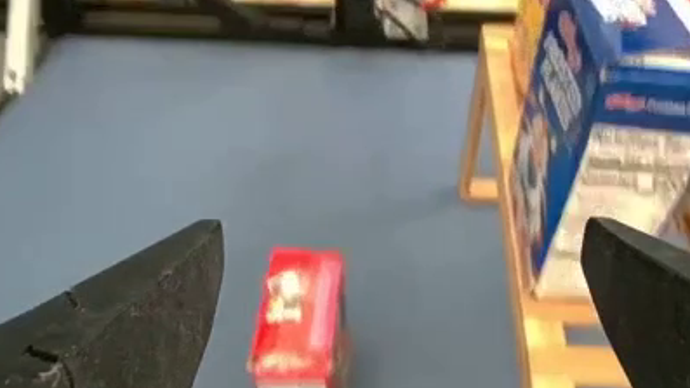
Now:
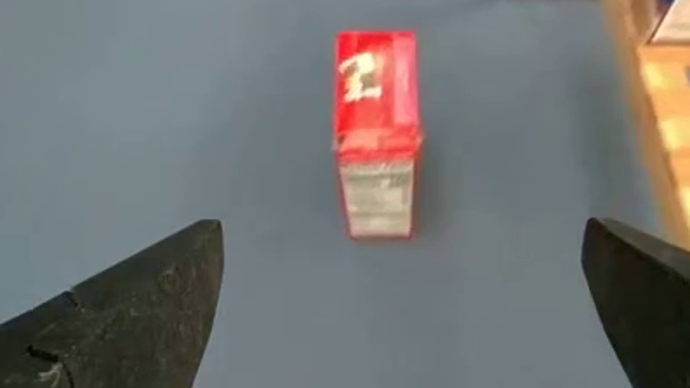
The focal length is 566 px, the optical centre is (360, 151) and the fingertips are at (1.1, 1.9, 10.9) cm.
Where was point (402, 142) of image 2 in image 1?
[315, 365]
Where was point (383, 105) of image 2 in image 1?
[300, 326]
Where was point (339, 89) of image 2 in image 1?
[263, 307]
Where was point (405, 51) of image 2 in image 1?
[330, 271]
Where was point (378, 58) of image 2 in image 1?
[302, 278]
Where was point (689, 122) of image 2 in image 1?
[560, 383]
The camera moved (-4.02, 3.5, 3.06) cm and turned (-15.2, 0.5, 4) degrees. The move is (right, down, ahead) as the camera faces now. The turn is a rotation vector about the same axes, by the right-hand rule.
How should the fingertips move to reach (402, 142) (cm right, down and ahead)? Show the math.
In image 1: (315, 365)
Lens distortion: small
With the camera's turn undone = (315, 365) rotated by (15.2, -0.5, -4) degrees = (322, 208)
Disparity in x = 322 - 402 = -80 px
Pixels from centre = 322 - 360 = -38 px
Depth = (focal length * move right - pixels from centre * move ahead) / disparity = (566 * (-4.02) - (-38) * 3.06) / (-80) = (-2275.32 - (-116.28)) / (-80) = -2159.04 / (-80) = 27.0 cm
Right of the camera = (x - centre x) * depth / focal length = (402 - 360) * 27.0 / 566 = 2.0 cm
Down from the camera = (y - centre y) * depth / focal length = (142 - 151) * 27.0 / 566 = -0.4 cm
Offset = (right, down, depth) - fingertips = (2.0, -0.4, 27.0) - (1.1, 1.9, 10.9) = (0.9, -2.3, 16.1) cm
Would closing now pinch that exact spot? no
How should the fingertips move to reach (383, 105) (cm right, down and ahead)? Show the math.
In image 1: (300, 326)
Lens distortion: small
With the camera's turn undone = (300, 326) rotated by (15.2, -0.5, -4) degrees = (304, 174)
Disparity in x = 304 - 383 = -79 px
Pixels from centre = 304 - 360 = -56 px
Depth = (focal length * move right - pixels from centre * move ahead) / disparity = (566 * (-4.02) - (-56) * 3.06) / (-79) = (-2275.32 - (-171.36)) / (-79) = -2103.96 / (-79) = 26.6 cm
Right of the camera = (x - centre x) * depth / focal length = (383 - 360) * 26.6 / 566 = 1.1 cm
Down from the camera = (y - centre y) * depth / focal length = (105 - 151) * 26.6 / 566 = -2.2 cm
Offset = (right, down, depth) - fingertips = (1.1, -2.2, 26.6) - (1.1, 1.9, 10.9) = (0.0, -4.1, 15.7) cm
Would closing now pinch that exact spot? no
